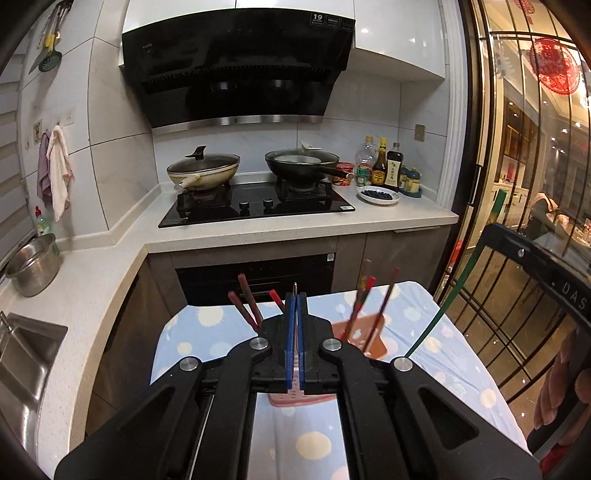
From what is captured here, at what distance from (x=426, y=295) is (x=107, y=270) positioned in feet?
3.026

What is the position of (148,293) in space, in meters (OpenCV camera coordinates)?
(-0.503, 0.183, 0.640)

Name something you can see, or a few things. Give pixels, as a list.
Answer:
- steel sink (22, 355)

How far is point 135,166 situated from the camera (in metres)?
0.785

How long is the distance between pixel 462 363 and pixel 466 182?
87.8 cm

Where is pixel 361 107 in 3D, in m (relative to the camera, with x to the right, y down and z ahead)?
(0.377, -0.770, 1.123)

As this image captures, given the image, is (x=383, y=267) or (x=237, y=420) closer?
(x=237, y=420)

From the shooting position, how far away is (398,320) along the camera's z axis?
1.562 ft

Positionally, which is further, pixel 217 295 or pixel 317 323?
pixel 217 295

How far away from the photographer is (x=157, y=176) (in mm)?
1060

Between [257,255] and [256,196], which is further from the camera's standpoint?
[256,196]

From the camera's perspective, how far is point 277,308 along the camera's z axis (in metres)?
0.493

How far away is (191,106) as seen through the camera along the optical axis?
2.776 ft

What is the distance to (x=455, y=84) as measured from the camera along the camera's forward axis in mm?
676

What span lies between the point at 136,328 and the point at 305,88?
1.157 m

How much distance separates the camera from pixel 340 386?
0.060 m

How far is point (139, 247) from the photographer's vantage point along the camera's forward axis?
61.0 centimetres

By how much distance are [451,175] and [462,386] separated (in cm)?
93.8
